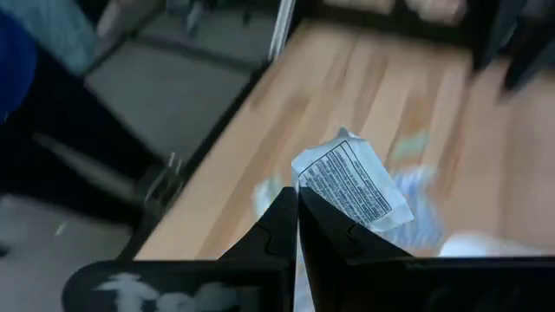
In this image, the depth of pixel (x=260, y=94) is roughly 47 cm.
Pixel (x=215, y=235) is at a depth of 34 cm.
Taking pixel (x=492, y=33) as the reference, pixel (x=227, y=142) is farther away by 21 cm.
